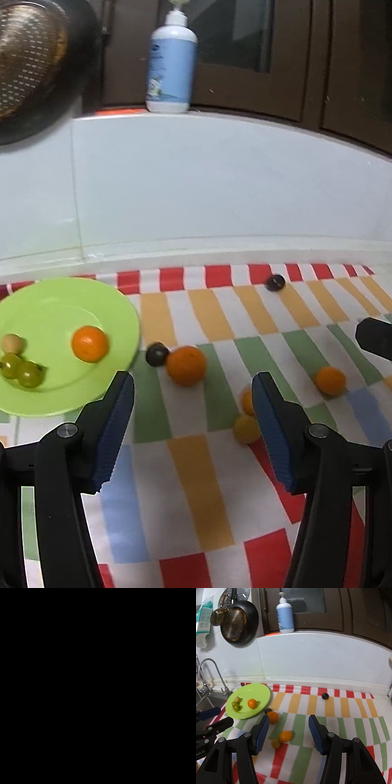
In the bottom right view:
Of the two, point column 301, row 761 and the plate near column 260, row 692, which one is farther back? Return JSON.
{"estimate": "plate near column 260, row 692"}
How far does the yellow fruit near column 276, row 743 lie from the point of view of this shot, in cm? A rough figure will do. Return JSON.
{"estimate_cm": 21}
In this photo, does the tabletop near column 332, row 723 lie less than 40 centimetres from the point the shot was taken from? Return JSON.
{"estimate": true}
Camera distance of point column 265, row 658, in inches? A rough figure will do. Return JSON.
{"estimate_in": 15}
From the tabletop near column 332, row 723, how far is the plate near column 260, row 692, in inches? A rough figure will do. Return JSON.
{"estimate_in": 13}
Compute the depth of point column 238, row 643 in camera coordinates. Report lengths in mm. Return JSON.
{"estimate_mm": 333}
